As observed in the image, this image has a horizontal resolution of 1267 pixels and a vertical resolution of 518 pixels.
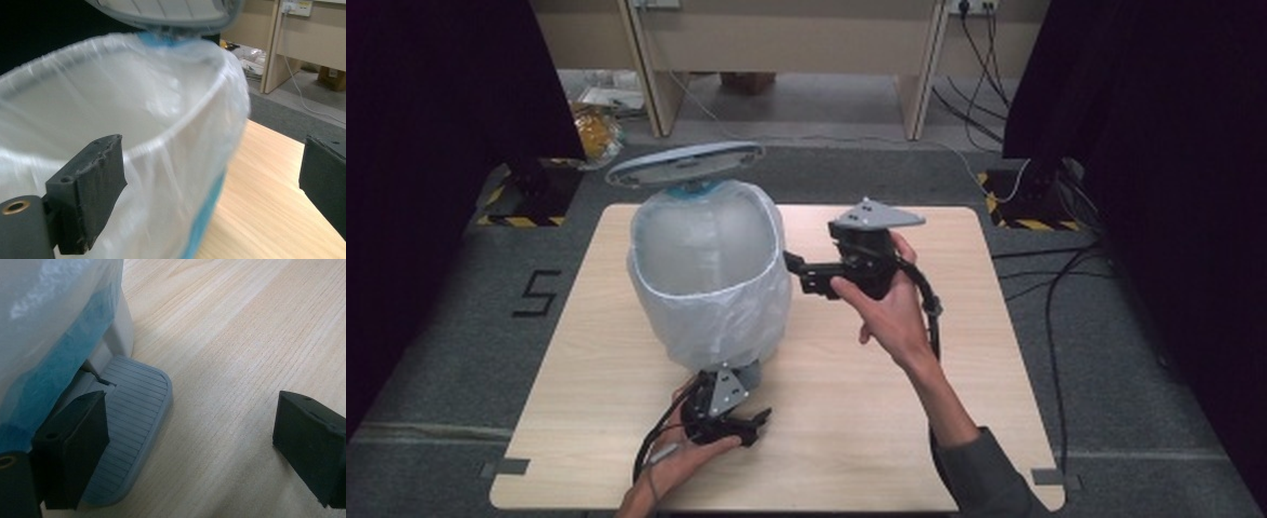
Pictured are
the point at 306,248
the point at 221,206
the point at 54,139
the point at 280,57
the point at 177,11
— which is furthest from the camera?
the point at 280,57

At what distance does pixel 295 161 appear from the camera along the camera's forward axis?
41.8cm

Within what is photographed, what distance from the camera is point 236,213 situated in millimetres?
353

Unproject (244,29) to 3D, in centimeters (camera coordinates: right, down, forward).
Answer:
(52.3, -72.6, 166.5)

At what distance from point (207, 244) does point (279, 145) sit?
0.808 ft

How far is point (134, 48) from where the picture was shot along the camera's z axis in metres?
0.28

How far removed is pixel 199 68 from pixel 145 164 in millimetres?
147

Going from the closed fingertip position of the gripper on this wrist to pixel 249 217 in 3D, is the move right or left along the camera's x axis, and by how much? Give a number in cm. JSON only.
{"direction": "right", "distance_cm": 9.8}

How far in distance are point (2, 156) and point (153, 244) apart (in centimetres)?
10.5

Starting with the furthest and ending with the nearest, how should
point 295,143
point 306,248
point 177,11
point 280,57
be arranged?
point 280,57 → point 295,143 → point 306,248 → point 177,11

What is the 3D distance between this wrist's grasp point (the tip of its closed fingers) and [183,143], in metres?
0.04

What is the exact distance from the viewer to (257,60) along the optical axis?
2005 millimetres

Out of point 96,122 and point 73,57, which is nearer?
point 73,57

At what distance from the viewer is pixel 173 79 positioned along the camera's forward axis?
0.926 ft

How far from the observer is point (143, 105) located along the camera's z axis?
32.5 cm

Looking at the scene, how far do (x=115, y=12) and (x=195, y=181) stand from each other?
22.4cm

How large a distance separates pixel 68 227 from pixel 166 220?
10.0 cm

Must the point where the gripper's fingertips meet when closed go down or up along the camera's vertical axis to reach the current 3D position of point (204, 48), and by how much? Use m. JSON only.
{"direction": "up", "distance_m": 0.089}

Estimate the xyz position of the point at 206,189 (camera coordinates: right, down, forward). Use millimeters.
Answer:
(28, 49, 189)

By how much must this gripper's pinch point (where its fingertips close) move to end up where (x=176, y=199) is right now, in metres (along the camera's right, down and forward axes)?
(-0.014, 0.040, 0.045)

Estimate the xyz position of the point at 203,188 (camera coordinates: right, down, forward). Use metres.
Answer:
(0.024, 0.046, 0.183)

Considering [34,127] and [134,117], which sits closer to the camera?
[34,127]

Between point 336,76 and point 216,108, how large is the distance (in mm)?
1954

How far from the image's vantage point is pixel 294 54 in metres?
1.48

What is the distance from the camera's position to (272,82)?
66.86 inches

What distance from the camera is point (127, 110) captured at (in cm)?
32.8

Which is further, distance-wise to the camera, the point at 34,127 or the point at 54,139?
the point at 54,139
